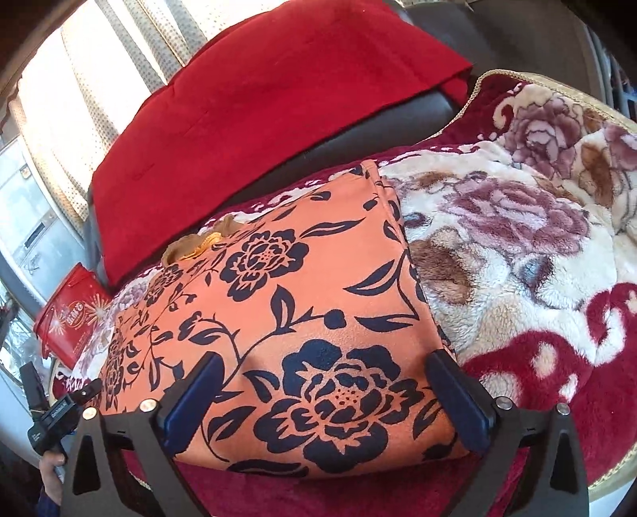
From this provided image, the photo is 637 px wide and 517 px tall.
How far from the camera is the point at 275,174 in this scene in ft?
1.438

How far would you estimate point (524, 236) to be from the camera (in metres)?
0.125

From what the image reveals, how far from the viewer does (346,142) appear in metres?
0.391

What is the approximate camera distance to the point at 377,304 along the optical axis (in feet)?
0.379

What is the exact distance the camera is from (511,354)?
90 millimetres

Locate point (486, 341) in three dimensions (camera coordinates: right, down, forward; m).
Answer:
(0.082, 0.032, 0.101)

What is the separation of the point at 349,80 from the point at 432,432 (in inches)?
19.93

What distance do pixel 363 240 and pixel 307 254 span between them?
3.6cm

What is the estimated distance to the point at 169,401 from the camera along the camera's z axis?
0.065m

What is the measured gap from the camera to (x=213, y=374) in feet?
0.319

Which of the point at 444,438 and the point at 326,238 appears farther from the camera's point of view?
the point at 326,238

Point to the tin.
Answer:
(71, 318)

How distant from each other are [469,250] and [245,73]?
551mm

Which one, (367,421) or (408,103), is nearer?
(367,421)

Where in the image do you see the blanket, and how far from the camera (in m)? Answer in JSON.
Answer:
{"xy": [529, 254], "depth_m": 0.115}

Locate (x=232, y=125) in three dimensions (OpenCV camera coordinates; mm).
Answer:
(-193, -322, 420)

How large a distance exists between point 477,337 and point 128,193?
2.774 feet

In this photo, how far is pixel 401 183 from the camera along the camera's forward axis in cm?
23.2

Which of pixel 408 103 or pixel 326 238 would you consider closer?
pixel 326 238
